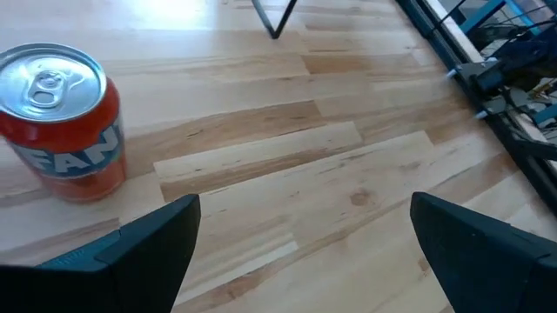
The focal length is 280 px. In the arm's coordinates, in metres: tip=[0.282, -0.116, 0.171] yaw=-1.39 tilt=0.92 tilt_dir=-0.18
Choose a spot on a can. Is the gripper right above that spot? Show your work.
Can: pixel (61, 126)
Where the gripper would land: (208, 267)
Error right in the picture ~ -0.109 m
Error up in the picture ~ 0.053 m
Picture right, in the arm's axes = (cos(yaw), sin(yaw)) = (cos(-1.39), sin(-1.39)) = (0.180, -0.984)
Picture up, in the arm's axes = (-sin(yaw), cos(yaw)) = (0.984, 0.180)
Move = error right * picture right + error up * picture up = -0.109 * (0.180, -0.984) + 0.053 * (0.984, 0.180) = (0.033, 0.117) m
Target = tip + move = (0.282, -0.116) + (0.033, 0.117) = (0.315, 0.001) m
Distance to move = sqrt(0.033**2 + 0.117**2) = 0.122 m
Lined up (within 0.02 m)? 0.122 >= 0.02, so no
